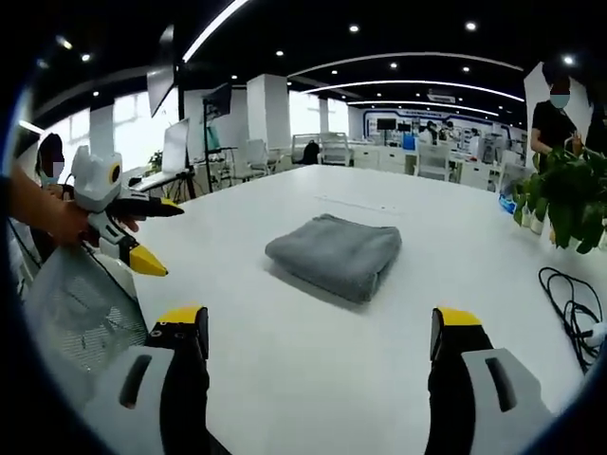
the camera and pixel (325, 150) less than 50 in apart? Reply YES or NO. NO
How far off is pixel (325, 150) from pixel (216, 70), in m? roughly 3.27 m
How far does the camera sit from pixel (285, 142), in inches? roughly 179 in
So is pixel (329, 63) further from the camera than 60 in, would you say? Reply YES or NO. YES
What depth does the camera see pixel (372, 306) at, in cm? roughly 24 cm
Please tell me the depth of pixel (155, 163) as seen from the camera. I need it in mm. roughly 2328 mm
